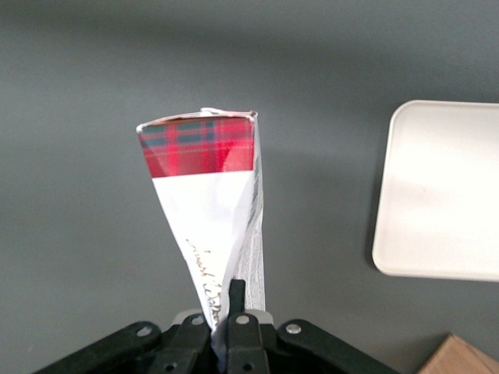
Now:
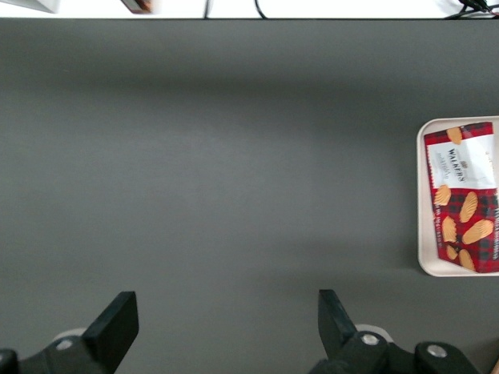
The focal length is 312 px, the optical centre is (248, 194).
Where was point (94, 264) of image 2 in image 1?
[18, 233]
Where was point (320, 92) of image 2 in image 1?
[284, 53]
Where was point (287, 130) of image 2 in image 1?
[241, 97]
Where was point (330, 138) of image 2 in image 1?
[291, 111]
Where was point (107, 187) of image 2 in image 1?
[28, 148]
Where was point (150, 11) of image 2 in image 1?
out of view
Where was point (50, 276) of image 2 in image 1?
out of view
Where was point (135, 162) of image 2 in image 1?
[60, 122]
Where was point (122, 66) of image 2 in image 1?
out of view
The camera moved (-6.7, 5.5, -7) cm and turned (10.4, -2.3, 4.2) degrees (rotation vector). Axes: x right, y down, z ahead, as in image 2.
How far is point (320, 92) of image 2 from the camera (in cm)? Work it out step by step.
Same point in image 1: (284, 53)
Lens distortion: small
Corrected for the turn = (284, 53) rotated by (-10.4, 2.3, -4.2) degrees = (286, 114)
Shift in x = 286 − 320 = -34 px
Pixels from centre = 286 − 248 = 38 px
Depth = (focal length × move right − pixels from centre × move ahead) / shift = (312 × (-6.7) − 38 × (-7)) / (-34) = (-2090.4 − (-266)) / (-34) = -1824.4 / (-34) = 53.7 cm
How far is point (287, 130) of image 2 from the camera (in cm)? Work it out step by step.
Same point in image 1: (241, 97)
Lens distortion: small
Corrected for the turn = (241, 97) rotated by (-10.4, 2.3, -4.2) degrees = (249, 157)
Shift in x = 249 − 287 = -38 px
Pixels from centre = 249 − 248 = 1 px
Depth = (focal length × move right − pixels from centre × move ahead) / shift = (312 × (-6.7) − 1 × (-7)) / (-38) = (-2090.4 − (-7)) / (-38) = -2083.4 / (-38) = 54.8 cm
